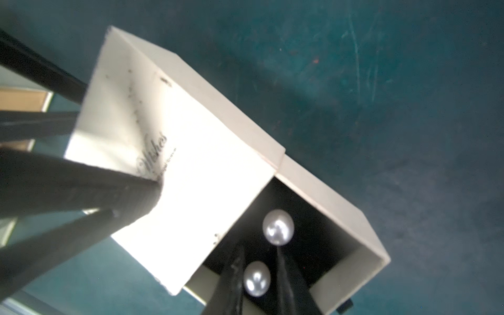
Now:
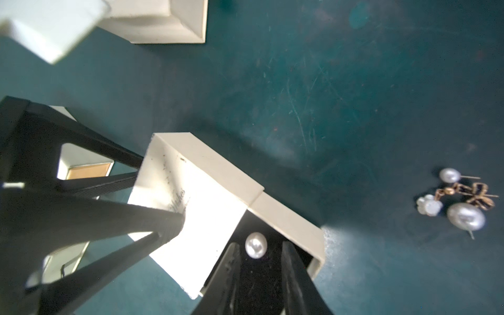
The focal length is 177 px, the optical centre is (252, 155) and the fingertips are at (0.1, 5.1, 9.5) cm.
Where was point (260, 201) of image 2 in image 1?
[287, 167]
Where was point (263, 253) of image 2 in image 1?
[289, 239]
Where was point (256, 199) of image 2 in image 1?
[282, 163]
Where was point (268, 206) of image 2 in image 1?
[299, 174]
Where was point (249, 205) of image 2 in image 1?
[277, 169]
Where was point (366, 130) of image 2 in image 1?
[458, 75]
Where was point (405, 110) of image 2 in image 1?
out of view
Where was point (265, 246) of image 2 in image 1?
[292, 230]
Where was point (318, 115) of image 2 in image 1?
[388, 43]
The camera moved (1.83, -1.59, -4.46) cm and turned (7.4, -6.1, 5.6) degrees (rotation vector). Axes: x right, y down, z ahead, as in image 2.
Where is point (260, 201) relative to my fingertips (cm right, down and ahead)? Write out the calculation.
Match in image 1: (287, 167)
Lens distortion: small
Without the rotation = (287, 167) rotated by (-7.4, 6.1, -5.6) degrees = (310, 186)
Parallax in x = 310 - 260 = 50 px
Pixels from centre = 310 - 252 = 58 px
Depth = (focal length × move right - pixels from centre × move ahead) / parallax = (177 × 1.83 - 58 × (-4.46)) / 50 = (323.91 - (-258.68)) / 50 = 582.59 / 50 = 11.7 cm
Right of the camera ≈ 0.5 cm
Down from the camera ≈ 2.8 cm
Offset = (right, down, depth) - fingertips = (0.5, 2.8, 11.7) - (0.1, 5.1, 9.5) = (0.4, -2.3, 2.2) cm
Is that point where the fingertips would close? no
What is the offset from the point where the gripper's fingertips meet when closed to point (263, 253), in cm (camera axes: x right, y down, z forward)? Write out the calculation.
Match in image 1: (289, 239)
Lens distortion: small
Without the rotation = (289, 239) rotated by (-7.4, 6.1, -5.6) degrees = (323, 267)
Parallax in x = 323 - 263 = 60 px
Pixels from centre = 323 - 252 = 71 px
Depth = (focal length × move right - pixels from centre × move ahead) / parallax = (177 × 1.83 - 71 × (-4.46)) / 60 = (323.91 - (-316.66)) / 60 = 640.57 / 60 = 10.7 cm
Right of the camera ≈ 0.7 cm
Down from the camera ≈ 5.5 cm
Offset = (right, down, depth) - fingertips = (0.7, 5.5, 10.7) - (0.1, 5.1, 9.5) = (0.6, 0.4, 1.2) cm
Is that point where the fingertips would close? maybe
